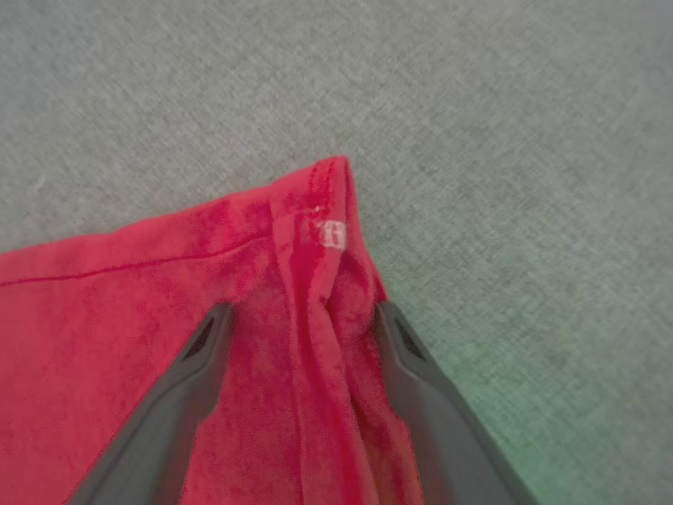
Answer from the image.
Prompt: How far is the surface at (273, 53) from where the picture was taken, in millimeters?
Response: approximately 129 mm

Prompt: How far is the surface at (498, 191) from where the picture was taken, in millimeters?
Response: approximately 130 mm

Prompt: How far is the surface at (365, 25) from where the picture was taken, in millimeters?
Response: approximately 134 mm

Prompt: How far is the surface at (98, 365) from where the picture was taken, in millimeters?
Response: approximately 106 mm

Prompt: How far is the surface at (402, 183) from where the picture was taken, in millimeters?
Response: approximately 126 mm

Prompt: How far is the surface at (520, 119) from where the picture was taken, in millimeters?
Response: approximately 134 mm

